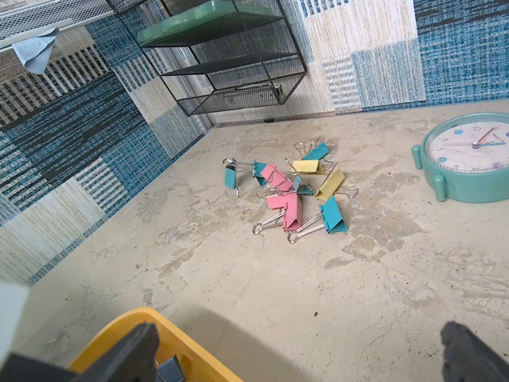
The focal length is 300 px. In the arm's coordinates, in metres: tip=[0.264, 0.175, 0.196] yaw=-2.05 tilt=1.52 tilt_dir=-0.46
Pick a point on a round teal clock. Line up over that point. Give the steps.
Round teal clock: pixel (477, 149)
Where the gripper would land: below the image
Error right in the image ≈ 0.176 m
Error up in the image ≈ 0.273 m
Image right, in the arm's axes = (cos(yaw), sin(yaw)) = (cos(-2.05), sin(-2.05)) = (-0.461, -0.887)
Image up, in the arm's axes = (-sin(yaw), cos(yaw)) = (0.887, -0.461)
Move = error right × image right + error up × image up = 0.176 × (-0.461, -0.887) + 0.273 × (0.887, -0.461) = (0.161, -0.282) m
Goal = tip + move = (0.264, 0.175) + (0.161, -0.282) = (0.425, -0.107) m
Length of the move = √(0.161² + (-0.282)²) = 0.325 m
Lined up already (within 0.02 m)? 0.325 ≥ 0.02, so no
